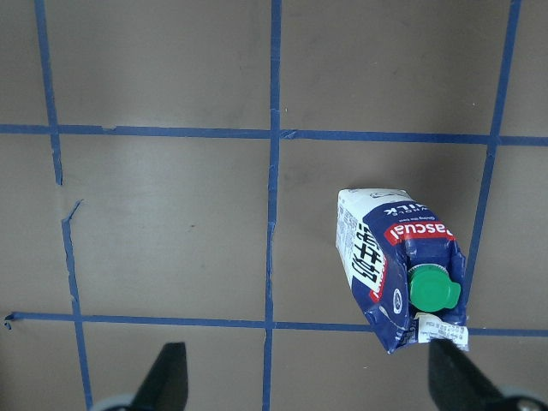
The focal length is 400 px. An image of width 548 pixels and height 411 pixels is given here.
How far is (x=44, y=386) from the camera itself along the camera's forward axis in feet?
1.773

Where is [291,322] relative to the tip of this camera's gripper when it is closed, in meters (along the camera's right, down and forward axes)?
(0.008, 0.089, 0.341)

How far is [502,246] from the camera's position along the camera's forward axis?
46.6 cm

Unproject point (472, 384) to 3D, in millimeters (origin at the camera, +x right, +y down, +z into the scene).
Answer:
(57, 52, 115)

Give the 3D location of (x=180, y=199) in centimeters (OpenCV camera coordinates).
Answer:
(-11.0, -0.7, 46.0)

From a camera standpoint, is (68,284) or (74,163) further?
(68,284)

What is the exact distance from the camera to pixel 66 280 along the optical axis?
493 mm

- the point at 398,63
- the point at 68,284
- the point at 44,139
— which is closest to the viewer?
the point at 398,63

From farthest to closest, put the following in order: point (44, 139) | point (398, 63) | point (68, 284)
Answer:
point (68, 284)
point (44, 139)
point (398, 63)

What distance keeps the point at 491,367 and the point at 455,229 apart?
203mm

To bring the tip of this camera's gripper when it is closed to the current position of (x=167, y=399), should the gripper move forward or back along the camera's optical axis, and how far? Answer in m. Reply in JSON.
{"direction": "back", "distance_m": 0.041}

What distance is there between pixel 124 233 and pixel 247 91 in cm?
22.1

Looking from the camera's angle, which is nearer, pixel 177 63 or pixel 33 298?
pixel 177 63

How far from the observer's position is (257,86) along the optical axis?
1.383 ft

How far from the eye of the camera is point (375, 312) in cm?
31.2

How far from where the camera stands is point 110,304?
501mm

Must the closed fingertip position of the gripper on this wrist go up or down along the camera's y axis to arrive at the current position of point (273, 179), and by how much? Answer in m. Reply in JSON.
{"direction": "up", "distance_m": 0.087}

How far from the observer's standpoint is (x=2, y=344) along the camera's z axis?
0.523 meters

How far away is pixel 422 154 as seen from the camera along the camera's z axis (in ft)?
1.436

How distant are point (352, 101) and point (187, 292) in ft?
0.979

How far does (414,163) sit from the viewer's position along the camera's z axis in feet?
1.445

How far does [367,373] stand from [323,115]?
33.7cm

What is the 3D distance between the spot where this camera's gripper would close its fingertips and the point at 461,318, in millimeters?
162

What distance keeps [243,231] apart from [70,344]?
281 millimetres

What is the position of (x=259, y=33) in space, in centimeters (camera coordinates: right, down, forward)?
(-1.7, -17.6, 40.7)

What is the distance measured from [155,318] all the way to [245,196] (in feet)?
0.656

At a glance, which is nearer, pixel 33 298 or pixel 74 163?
pixel 74 163
